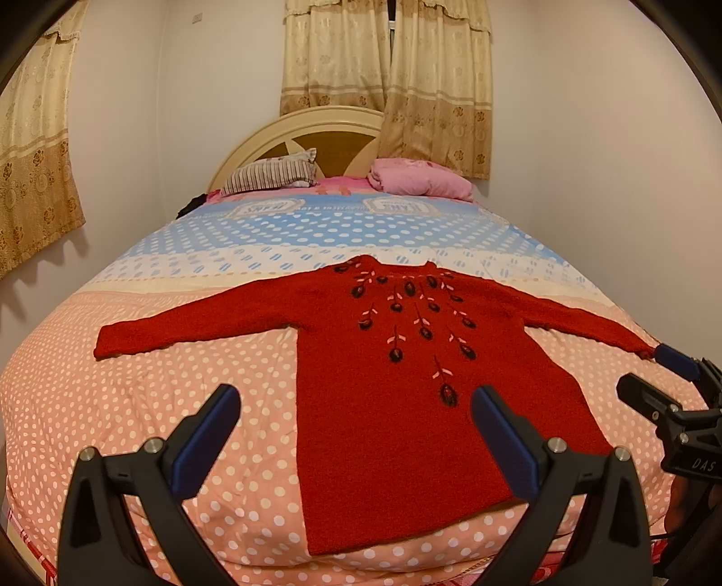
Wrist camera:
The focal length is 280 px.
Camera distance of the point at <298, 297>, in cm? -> 46 centimeters.
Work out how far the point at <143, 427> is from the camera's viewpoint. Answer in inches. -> 9 inches.
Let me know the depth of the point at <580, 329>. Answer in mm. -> 393 millimeters.
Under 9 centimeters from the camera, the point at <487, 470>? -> Nope.
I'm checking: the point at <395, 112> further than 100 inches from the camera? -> Nope.
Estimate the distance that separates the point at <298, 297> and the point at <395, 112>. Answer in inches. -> 65 inches.
